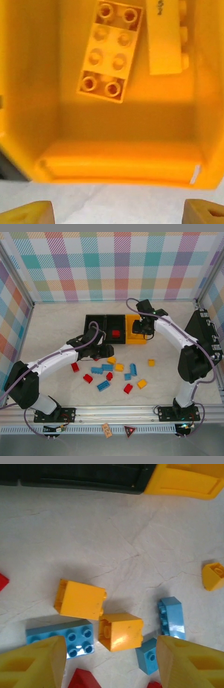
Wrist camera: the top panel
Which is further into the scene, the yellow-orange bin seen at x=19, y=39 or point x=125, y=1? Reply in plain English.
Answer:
Point x=125, y=1, it's more distant.
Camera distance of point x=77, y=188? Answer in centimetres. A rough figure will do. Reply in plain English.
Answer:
Roughly 23 centimetres.
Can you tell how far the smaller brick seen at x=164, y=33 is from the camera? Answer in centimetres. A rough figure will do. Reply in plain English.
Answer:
It's roughly 17 centimetres from the lens.
